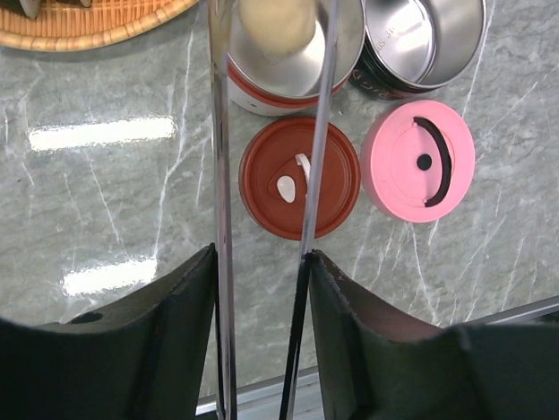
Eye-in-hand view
Query: I want to know how far the tin at [262, 93] is from the camera.
Options: 25 centimetres | 47 centimetres
Result: 25 centimetres
Query: At what distance from the camera does pixel [315, 380] appear?
Options: 18 centimetres | 36 centimetres | 9 centimetres | 4 centimetres
Result: 36 centimetres
Query: If you measured straight from pixel [495, 160] to the tin at [262, 93] with a ruler, what would you get?
Options: 19 centimetres | 30 centimetres
Result: 30 centimetres
Query: Which is the far one, pixel [460, 205] or pixel [32, 318]?
Options: pixel [460, 205] | pixel [32, 318]
Result: pixel [460, 205]
